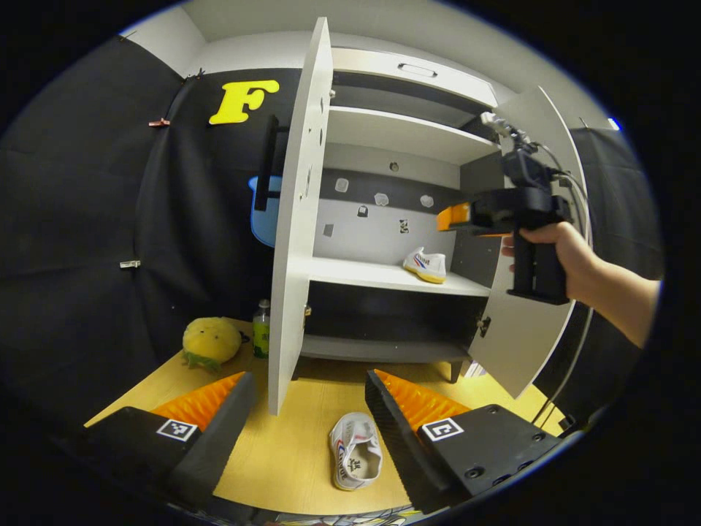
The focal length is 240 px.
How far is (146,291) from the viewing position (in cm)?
68.8

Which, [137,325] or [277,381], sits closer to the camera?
[277,381]

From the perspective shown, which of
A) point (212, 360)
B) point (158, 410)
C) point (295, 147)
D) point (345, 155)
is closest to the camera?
point (158, 410)

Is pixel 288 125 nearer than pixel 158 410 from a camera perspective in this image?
No

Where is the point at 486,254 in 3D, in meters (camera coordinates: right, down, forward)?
(0.394, -0.027, 0.587)

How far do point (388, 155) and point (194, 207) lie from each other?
0.762 m

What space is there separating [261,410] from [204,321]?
31.6 centimetres

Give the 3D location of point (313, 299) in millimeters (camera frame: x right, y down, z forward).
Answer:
(-120, 139, 756)

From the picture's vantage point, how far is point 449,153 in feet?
2.122

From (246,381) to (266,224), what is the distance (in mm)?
741

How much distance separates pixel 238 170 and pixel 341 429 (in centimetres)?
96.0

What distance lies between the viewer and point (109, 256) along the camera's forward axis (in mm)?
503

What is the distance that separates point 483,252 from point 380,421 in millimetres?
637

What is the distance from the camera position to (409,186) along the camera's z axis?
2.448 feet

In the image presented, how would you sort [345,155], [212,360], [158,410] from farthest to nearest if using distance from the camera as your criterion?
[345,155] > [212,360] > [158,410]

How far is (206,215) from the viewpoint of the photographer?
0.753 metres

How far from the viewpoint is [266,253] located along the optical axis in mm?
808

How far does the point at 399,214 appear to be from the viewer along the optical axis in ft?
2.491

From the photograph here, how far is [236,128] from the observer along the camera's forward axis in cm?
71.6

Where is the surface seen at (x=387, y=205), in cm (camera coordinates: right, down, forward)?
(12.8, -21.4, 75.2)

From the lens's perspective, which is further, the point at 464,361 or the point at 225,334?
the point at 464,361

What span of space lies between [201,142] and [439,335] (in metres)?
1.194

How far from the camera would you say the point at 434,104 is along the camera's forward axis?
56.4 cm
